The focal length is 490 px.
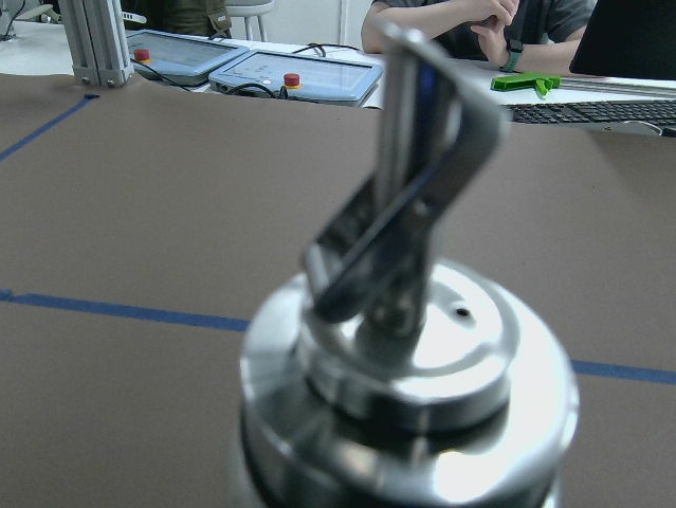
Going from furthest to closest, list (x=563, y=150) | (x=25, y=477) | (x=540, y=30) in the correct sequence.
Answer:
1. (x=540, y=30)
2. (x=563, y=150)
3. (x=25, y=477)

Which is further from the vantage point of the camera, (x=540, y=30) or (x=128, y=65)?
(x=540, y=30)

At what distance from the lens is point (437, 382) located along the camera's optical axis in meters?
0.127

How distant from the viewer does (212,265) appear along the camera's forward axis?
0.353 metres

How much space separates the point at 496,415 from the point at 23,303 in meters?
0.301

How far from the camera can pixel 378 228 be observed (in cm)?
12.5

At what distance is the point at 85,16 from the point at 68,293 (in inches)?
15.98

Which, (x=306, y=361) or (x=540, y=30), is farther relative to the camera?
(x=540, y=30)

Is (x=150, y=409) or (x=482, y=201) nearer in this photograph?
(x=150, y=409)

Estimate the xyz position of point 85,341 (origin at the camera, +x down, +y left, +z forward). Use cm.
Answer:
(5.2, 14.9, 28.9)

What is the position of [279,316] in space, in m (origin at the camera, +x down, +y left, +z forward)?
(0.021, 0.020, 0.166)

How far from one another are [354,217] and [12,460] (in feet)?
0.693

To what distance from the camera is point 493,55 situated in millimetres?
1105

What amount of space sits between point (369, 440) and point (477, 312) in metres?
0.049

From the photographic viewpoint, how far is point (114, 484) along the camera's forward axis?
0.730 ft

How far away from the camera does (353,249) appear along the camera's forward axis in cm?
13.1

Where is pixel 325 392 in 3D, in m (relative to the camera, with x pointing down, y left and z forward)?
(0.039, 0.004, 0.137)

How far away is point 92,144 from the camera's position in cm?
49.7

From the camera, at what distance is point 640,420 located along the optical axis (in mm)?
267

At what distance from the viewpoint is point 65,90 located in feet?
2.001

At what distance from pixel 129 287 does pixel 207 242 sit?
2.67 inches

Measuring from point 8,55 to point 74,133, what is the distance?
74.9cm

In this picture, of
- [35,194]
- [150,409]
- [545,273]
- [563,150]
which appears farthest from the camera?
[563,150]
